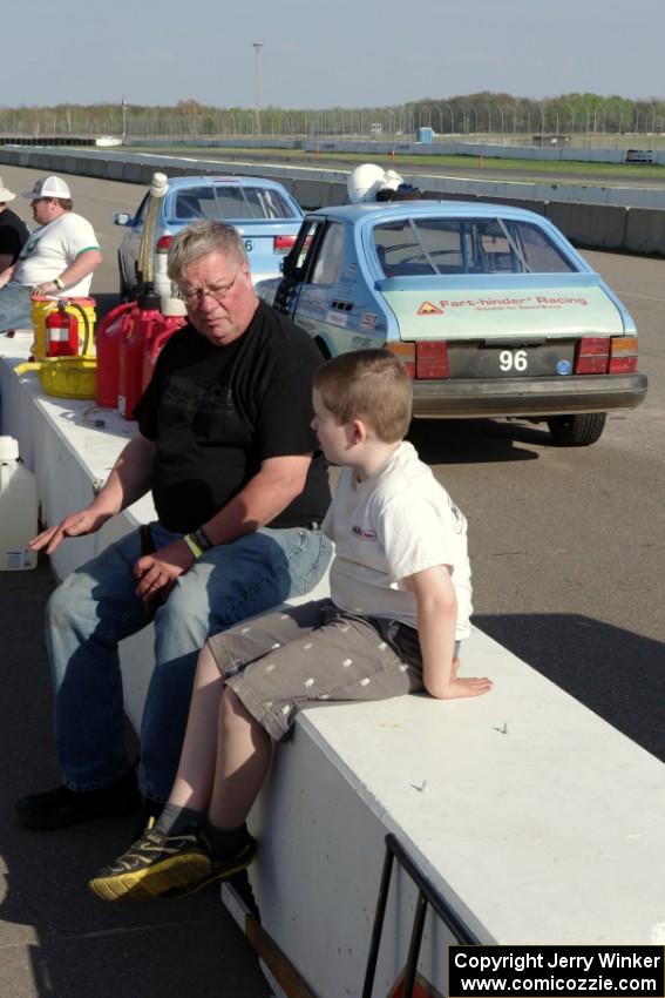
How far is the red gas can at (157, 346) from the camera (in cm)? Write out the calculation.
Opposite edges: (185, 319), (141, 388)
Actual size ≈ 39.9 cm
Size in pixels = √((185 − 141)² + (388 − 319)²) = 82 px
Focal length ≈ 1460 px
Depth = focal length × actual size / size in pixels = 1460 × 39.9 / 82 = 710.4 cm
